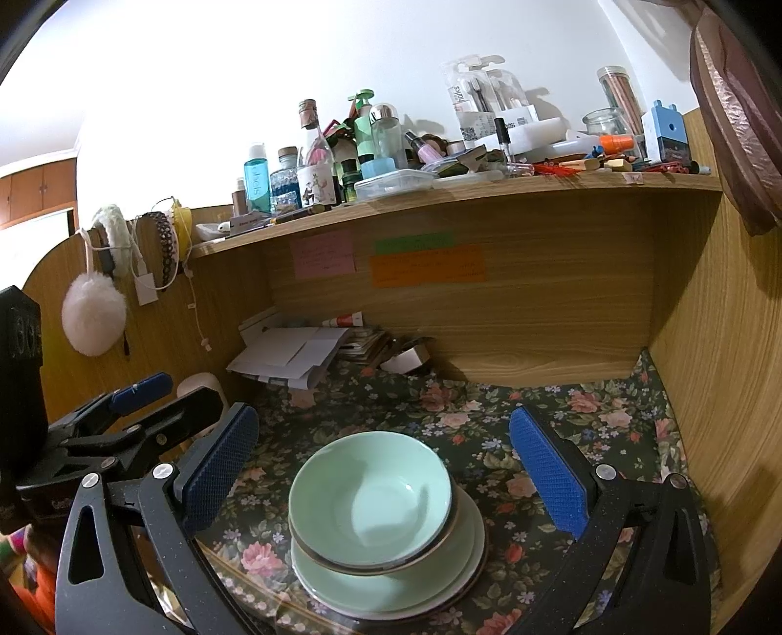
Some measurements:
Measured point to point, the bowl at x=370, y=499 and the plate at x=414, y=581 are 0.101 m apart.
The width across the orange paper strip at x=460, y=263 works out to 0.058 m.
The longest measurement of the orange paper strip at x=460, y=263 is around 0.205 m.
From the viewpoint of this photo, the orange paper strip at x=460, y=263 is 0.494 m away.
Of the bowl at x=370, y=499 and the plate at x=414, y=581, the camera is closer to the plate.
